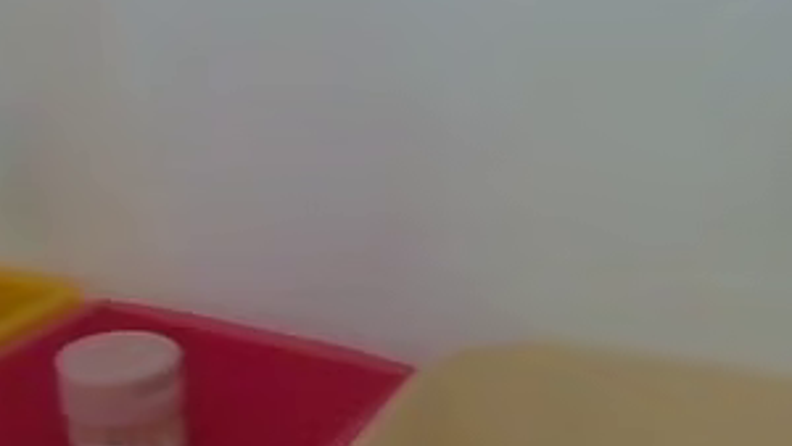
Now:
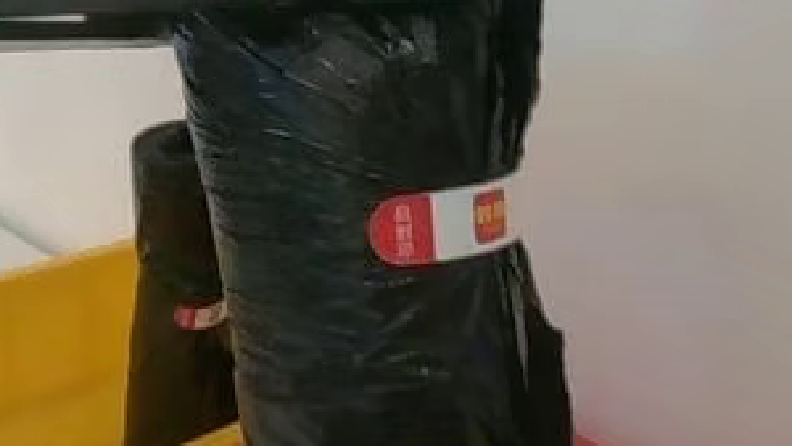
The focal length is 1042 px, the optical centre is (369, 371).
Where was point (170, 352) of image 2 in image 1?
out of view
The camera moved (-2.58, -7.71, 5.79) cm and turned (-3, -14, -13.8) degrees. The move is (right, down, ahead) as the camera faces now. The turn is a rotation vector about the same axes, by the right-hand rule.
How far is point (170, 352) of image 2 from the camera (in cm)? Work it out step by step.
Match in image 1: out of view, so can't triangulate
Depth by eye ≈ 44.2 cm
